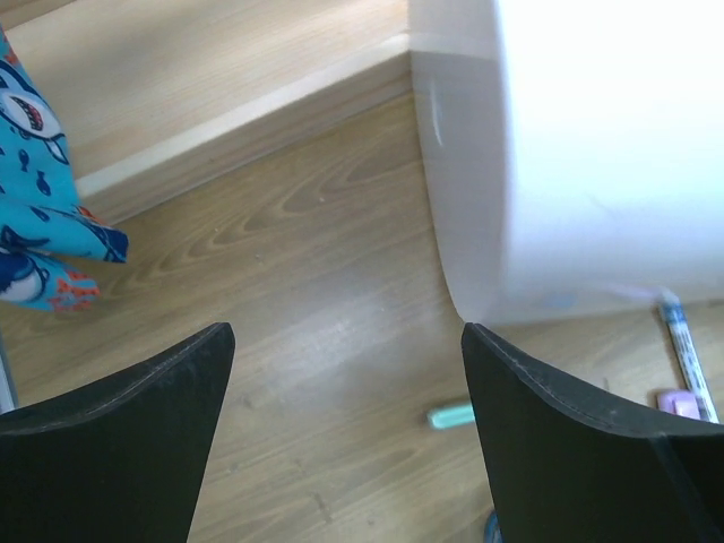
<question>What's the z-distance of the spot at pixel x=553, y=37 from the camera, in inches?</question>
<answer>4</answer>
<question>The spot at pixel x=31, y=350 is how far from the camera, in inches?</question>
<answer>14</answer>
<question>Is the spot at pixel x=440, y=481 nearer to the camera than the spot at pixel x=224, y=19, or the other way round?</question>
<answer>spot at pixel x=440, y=481</answer>
<question>Work out how far the spot at pixel x=87, y=298 is from the camera's viewpoint. Give it in inches.</question>
<answer>10</answer>
<question>Work out how far the spot at pixel x=270, y=114 is from the camera's viewpoint. Give it in inches.</question>
<answer>13</answer>
